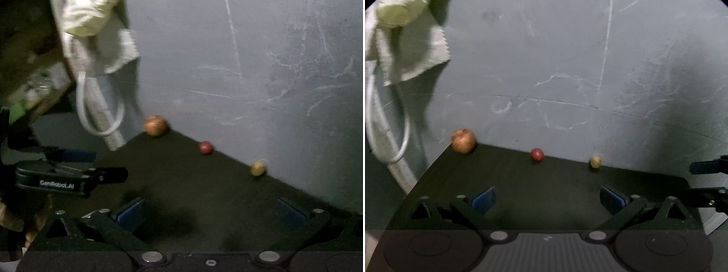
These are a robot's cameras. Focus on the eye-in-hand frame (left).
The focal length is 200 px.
Q1. Can you tell me which is farther away, the small yellow fruit at <256, 168> or the small red fruit at <205, 147>?
A1. small red fruit

Q2. how wide would u say the brownish-orange apple at <155, 125> is
(in m)
A2. 0.071

Q3. Between the small red fruit at <205, 147> and the brownish-orange apple at <155, 125>, how far is it, in m?
A3. 0.183

